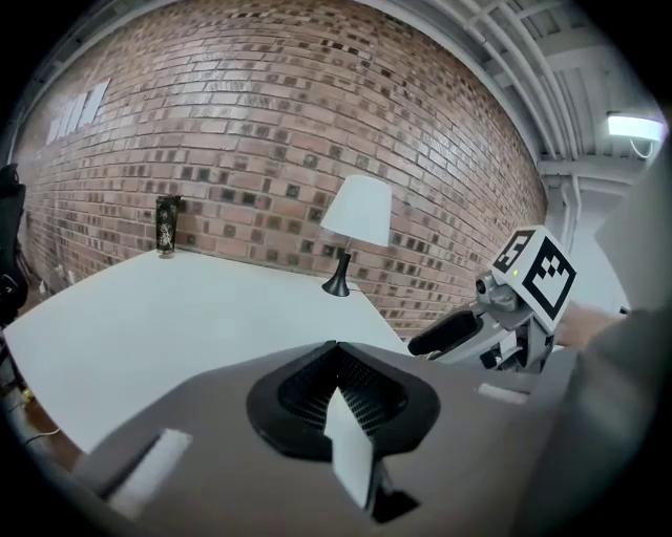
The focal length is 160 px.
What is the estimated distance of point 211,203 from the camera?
45.5cm

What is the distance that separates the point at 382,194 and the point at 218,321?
480 mm

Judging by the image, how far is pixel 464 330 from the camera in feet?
0.512

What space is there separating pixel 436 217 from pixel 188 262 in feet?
3.372

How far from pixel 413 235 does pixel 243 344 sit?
0.732 meters

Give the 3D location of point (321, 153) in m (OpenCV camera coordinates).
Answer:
(-0.050, -0.405, 0.493)

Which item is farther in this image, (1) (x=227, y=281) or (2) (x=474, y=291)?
(2) (x=474, y=291)

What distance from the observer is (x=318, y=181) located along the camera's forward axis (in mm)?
522

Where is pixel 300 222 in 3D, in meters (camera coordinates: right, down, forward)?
(-0.127, -0.159, 0.553)

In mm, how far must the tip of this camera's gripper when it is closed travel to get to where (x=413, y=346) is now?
138

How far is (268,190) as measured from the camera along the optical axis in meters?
0.492

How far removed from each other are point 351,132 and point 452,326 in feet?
2.194

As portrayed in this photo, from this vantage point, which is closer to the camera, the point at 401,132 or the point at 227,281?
the point at 227,281

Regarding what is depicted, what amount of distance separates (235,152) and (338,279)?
1.881 feet

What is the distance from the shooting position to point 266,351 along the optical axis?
0.229m

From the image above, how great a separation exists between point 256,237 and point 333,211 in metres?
0.303

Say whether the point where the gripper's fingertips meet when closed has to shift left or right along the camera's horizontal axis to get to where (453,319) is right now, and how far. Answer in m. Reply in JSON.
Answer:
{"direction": "right", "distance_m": 0.141}

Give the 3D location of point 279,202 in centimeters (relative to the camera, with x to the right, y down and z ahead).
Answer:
(-19.6, -22.4, 51.4)

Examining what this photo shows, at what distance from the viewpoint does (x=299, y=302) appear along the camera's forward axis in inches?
16.21

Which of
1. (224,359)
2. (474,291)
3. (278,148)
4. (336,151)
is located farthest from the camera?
(474,291)

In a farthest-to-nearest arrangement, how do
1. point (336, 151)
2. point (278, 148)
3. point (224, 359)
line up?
1. point (336, 151)
2. point (278, 148)
3. point (224, 359)

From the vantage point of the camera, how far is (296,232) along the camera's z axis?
0.559 metres

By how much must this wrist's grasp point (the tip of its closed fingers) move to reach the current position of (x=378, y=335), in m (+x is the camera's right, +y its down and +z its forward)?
(0.095, 0.113, 0.251)

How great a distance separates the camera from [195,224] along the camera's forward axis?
45.9cm

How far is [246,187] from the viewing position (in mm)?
470

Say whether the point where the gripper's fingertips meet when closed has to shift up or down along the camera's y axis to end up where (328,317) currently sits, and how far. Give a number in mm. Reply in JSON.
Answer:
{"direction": "down", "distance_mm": 73}
